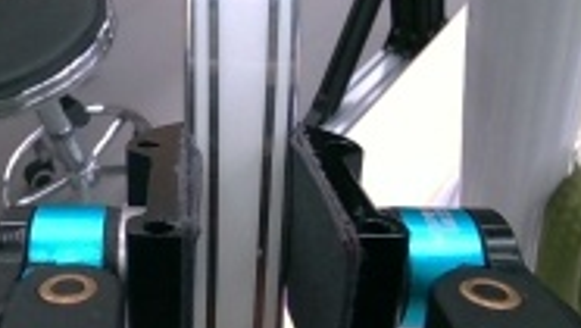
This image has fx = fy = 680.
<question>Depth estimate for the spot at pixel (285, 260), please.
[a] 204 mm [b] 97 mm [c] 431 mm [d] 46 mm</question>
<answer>[b] 97 mm</answer>
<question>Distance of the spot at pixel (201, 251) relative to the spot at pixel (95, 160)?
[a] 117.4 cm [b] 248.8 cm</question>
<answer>[a] 117.4 cm</answer>
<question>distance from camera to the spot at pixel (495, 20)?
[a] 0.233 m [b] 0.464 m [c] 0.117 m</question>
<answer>[c] 0.117 m</answer>
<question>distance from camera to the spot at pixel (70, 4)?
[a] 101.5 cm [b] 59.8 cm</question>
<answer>[a] 101.5 cm</answer>
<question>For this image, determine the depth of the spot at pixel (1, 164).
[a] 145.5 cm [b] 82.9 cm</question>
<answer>[a] 145.5 cm</answer>
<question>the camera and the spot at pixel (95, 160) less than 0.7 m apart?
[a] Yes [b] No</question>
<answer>[b] No</answer>
